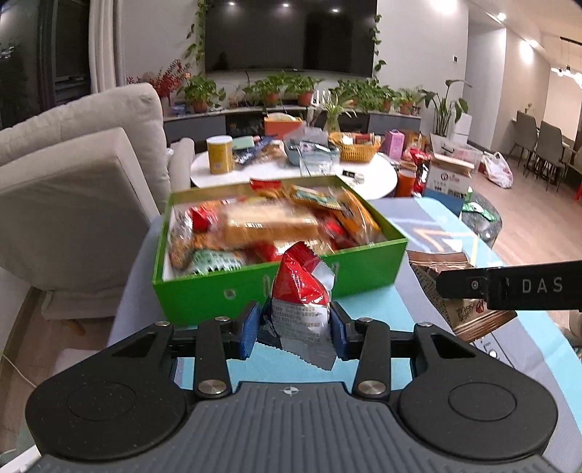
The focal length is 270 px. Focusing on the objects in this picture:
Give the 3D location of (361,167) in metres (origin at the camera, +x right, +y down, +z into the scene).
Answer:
(0.254, -0.275, 0.940)

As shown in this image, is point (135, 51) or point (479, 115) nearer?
point (135, 51)

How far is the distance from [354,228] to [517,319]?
0.266 m

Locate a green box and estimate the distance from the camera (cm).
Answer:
(204,295), 24.9 cm

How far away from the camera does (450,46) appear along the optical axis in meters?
2.192

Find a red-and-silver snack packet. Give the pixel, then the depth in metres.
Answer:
(304, 302), 0.127 metres

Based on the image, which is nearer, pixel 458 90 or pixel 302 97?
pixel 302 97

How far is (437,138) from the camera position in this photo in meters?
2.545

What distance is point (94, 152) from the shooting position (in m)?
0.314

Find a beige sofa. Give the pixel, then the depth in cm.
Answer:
[73,182], 31.8 cm

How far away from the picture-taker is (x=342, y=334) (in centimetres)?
10.6

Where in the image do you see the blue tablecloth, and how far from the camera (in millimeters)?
(378, 306), 299 millimeters

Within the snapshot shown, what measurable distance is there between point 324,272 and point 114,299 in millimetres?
784

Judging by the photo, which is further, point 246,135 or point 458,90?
point 458,90

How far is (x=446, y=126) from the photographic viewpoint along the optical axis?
2548mm

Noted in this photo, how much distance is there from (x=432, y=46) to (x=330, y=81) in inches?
55.60

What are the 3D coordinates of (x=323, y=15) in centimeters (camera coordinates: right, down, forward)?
(29.4, -206.1, 180.5)

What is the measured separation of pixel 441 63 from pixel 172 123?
298.9 centimetres

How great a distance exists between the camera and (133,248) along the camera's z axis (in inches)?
20.90

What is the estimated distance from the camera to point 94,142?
12.71 inches

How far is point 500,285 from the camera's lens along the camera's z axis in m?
0.089
